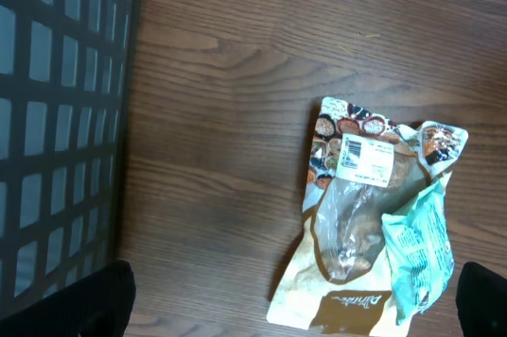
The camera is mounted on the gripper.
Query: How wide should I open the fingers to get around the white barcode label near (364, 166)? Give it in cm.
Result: Around 4.9 cm across.
